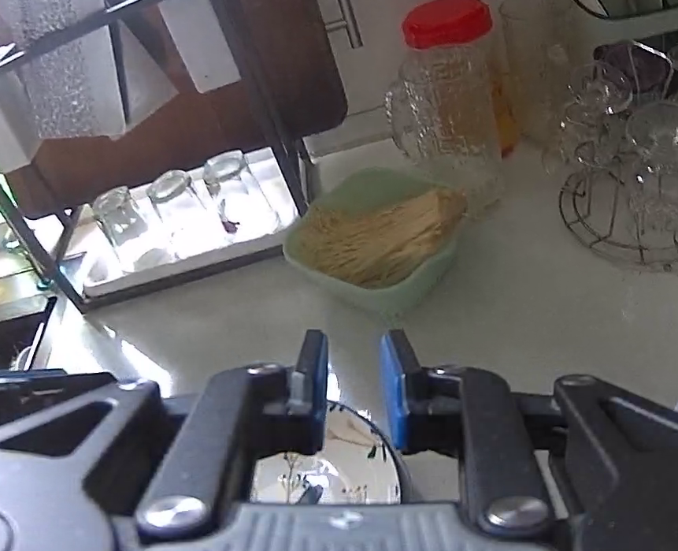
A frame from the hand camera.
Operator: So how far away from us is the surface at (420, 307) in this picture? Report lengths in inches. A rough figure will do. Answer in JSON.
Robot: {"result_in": 20}
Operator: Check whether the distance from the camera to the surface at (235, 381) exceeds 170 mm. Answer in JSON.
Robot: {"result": false}
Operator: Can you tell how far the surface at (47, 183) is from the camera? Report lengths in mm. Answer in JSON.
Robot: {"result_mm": 598}
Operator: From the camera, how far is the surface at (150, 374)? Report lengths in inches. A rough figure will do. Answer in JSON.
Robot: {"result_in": 21}
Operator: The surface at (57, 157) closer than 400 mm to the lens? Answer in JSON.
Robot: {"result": false}
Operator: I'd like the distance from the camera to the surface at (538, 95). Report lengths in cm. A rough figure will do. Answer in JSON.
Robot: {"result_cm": 55}
